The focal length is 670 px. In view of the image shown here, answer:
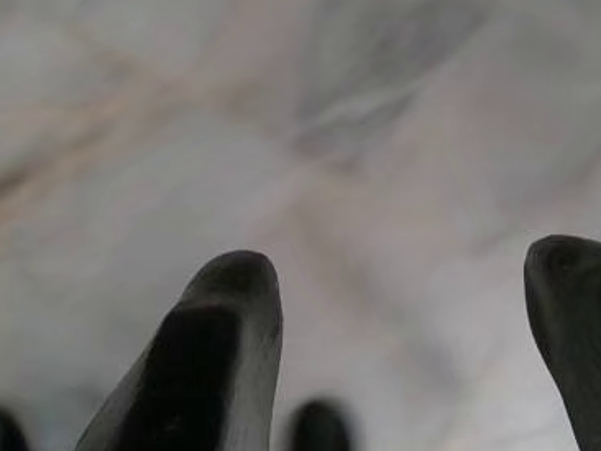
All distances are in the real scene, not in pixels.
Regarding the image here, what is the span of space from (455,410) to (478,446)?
3.9 centimetres

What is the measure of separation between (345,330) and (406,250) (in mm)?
102

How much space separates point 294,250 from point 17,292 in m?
0.286

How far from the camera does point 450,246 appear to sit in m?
0.675

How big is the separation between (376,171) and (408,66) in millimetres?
131

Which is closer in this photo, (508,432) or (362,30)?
(508,432)

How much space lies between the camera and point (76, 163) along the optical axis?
74.0cm

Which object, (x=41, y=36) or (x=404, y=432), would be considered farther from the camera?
(x=41, y=36)

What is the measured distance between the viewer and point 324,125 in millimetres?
716

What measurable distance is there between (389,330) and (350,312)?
43 mm

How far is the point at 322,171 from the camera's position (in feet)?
2.304

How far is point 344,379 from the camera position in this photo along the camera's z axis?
65.2cm

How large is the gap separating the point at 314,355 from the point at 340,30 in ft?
1.188

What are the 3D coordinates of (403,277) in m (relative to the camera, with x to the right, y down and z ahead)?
(0.104, 0.054, 0.671)

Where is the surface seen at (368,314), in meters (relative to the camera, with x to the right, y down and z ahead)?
(0.069, 0.089, 0.665)

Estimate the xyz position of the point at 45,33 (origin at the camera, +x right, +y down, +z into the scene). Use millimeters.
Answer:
(-297, -224, 784)

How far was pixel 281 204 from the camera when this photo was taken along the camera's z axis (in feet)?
2.291

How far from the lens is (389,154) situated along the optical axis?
0.702m

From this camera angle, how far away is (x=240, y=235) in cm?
69.4

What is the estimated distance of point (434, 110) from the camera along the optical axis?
2.344ft
